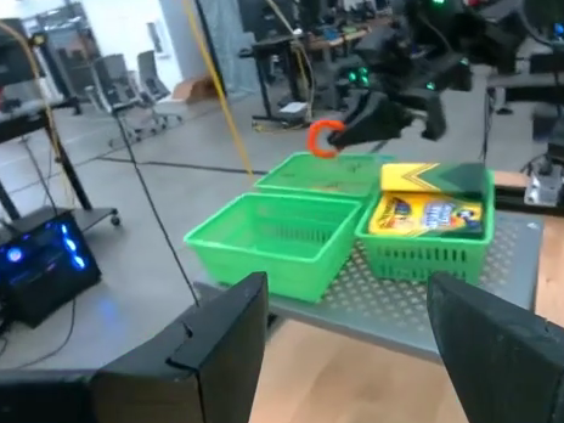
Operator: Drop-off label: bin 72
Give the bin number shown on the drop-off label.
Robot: The drop-off label gives bin 72.
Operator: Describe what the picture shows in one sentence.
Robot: Green plastic baskets, one holding yellow and green packages, sit on a grey perforated surface in a workspace, with a black robot arm and an orange ring above them and dark gripper fingers in the foreground.
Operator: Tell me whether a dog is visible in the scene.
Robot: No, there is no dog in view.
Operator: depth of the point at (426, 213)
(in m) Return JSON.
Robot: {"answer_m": 0.36}
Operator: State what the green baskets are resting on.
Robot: The green baskets are resting on a grey perforated surface.
